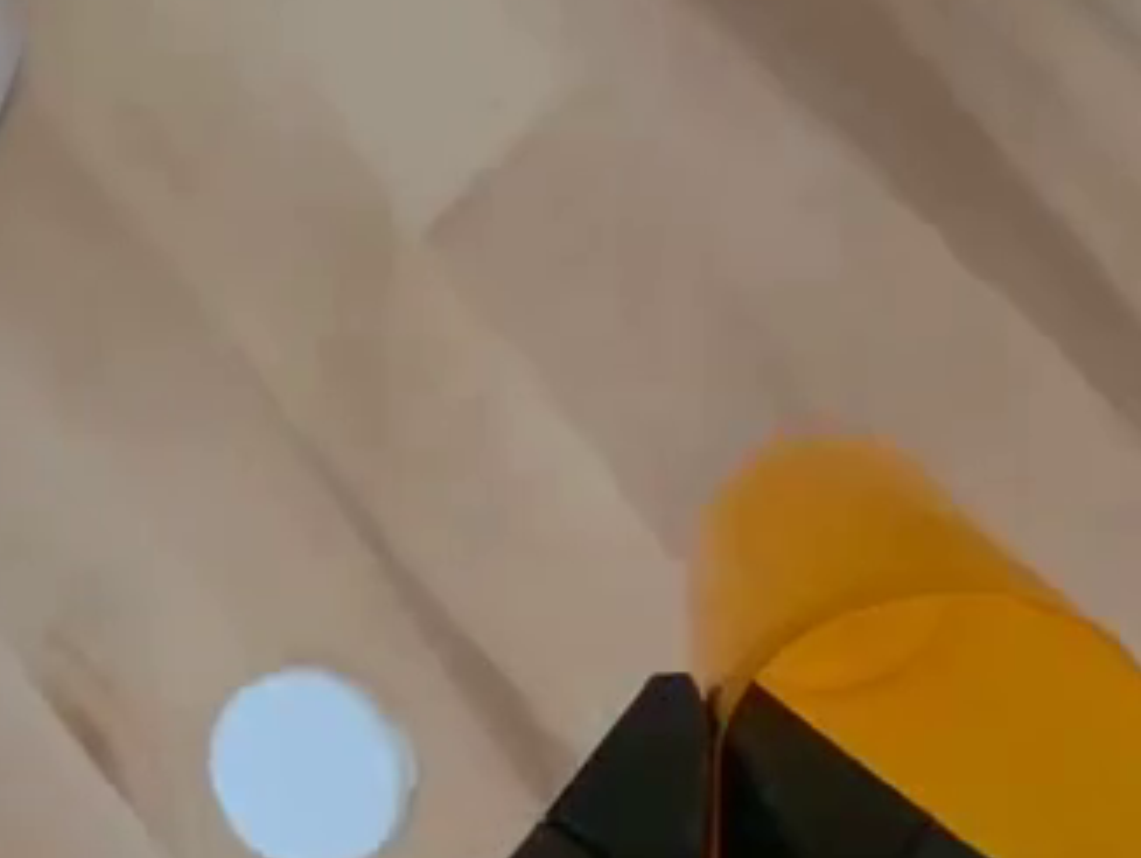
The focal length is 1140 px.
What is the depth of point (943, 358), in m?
0.209
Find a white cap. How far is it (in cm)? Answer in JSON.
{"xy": [309, 751], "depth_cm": 24.9}
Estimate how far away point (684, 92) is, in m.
0.212
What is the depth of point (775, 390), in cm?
21.6
